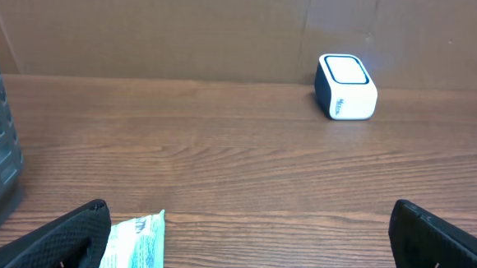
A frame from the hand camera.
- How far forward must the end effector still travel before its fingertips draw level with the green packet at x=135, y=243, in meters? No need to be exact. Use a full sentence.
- Ignoring sideways offset, the green packet at x=135, y=243 is ahead of the fingertips along the gripper's axis by 0.09 m.
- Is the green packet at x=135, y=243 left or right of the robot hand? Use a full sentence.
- The green packet at x=135, y=243 lies to the gripper's left.
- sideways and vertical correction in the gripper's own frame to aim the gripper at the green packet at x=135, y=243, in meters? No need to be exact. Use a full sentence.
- The alignment correction needed for the green packet at x=135, y=243 in the end effector's frame is 0.09 m to the left and 0.12 m down.
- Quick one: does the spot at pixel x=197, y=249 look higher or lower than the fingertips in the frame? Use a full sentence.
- The spot at pixel x=197, y=249 is lower in the frame.
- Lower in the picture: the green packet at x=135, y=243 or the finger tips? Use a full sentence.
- The green packet at x=135, y=243 is lower in the picture.
